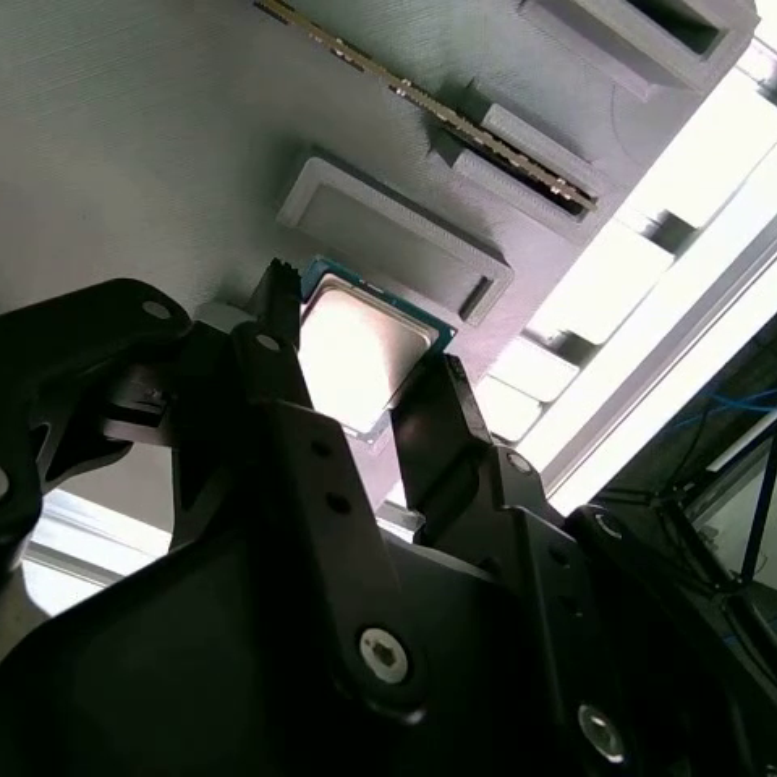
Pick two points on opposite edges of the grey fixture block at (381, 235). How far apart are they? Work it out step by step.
Physical size ≈ 5.8 cm
Endpoints: (293, 184), (494, 302)
Size in the image = √((494 − 293)² + (302 − 184)²) = 233 px
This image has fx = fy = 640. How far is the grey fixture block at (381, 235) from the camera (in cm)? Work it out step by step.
Distance from the camera = focal length × physical size ÷ size in the image = 640 × 5.8 ÷ 233 = 15.9 cm
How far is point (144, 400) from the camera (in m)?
0.109
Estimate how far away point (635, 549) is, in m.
0.108
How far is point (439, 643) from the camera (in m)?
0.076
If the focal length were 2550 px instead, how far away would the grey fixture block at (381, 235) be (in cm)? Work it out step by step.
Distance from the camera = focal length × physical size ÷ size in the image = 2550 × 5.8 ÷ 233 = 63.5 cm
